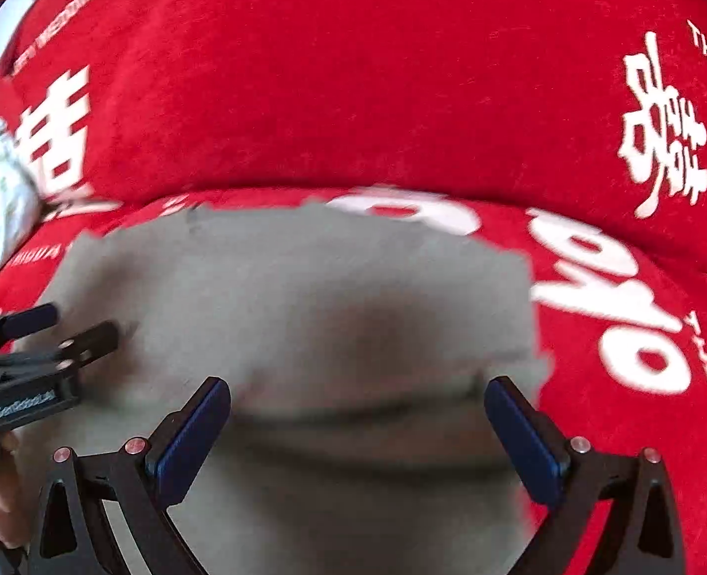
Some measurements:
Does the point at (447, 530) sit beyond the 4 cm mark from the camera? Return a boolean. True
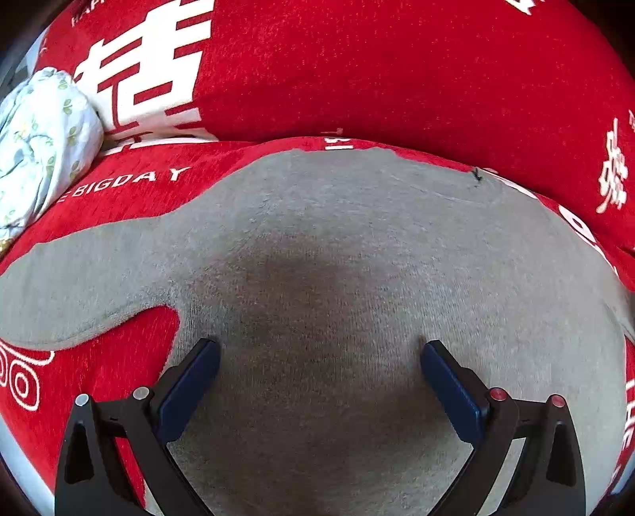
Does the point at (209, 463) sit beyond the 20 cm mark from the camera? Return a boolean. False
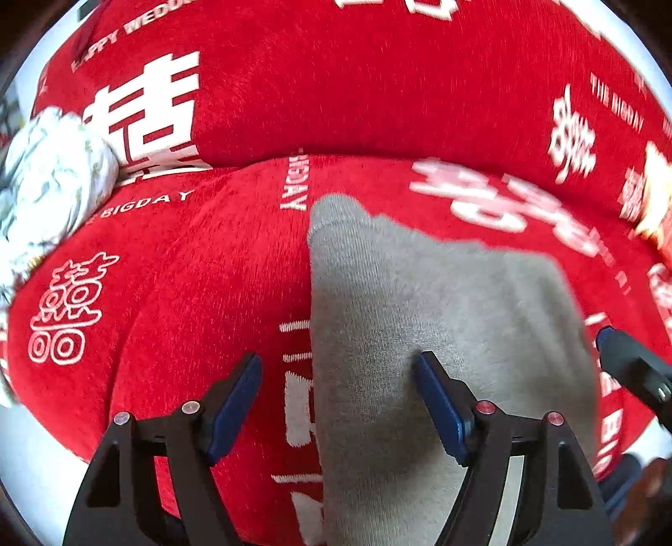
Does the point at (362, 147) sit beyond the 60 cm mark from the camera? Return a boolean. False
